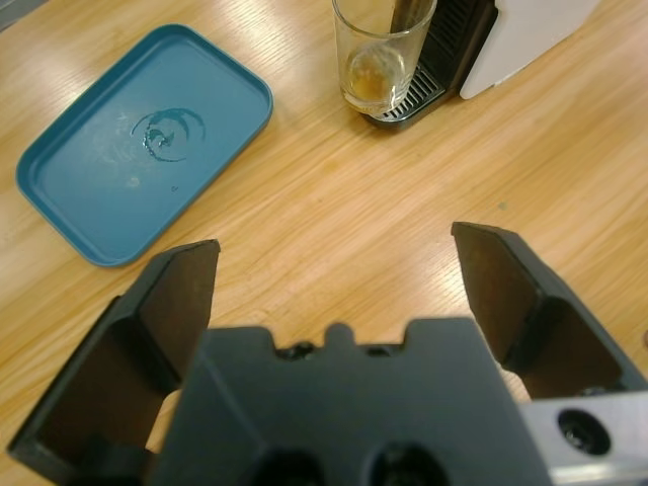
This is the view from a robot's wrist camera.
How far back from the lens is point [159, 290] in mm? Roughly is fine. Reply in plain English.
Around 82 mm.
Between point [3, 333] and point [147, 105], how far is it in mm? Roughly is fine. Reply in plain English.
They're about 260 mm apart.
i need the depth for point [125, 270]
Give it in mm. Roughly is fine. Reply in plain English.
281 mm, roughly.
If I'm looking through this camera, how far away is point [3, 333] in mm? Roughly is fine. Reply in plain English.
Close to 272 mm.
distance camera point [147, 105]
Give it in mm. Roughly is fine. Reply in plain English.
310 mm from the camera.
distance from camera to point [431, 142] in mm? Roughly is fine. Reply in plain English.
301 mm, roughly.
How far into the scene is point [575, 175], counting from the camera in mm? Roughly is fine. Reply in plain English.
Roughly 291 mm.
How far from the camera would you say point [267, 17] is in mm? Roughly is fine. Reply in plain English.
It's 330 mm away.
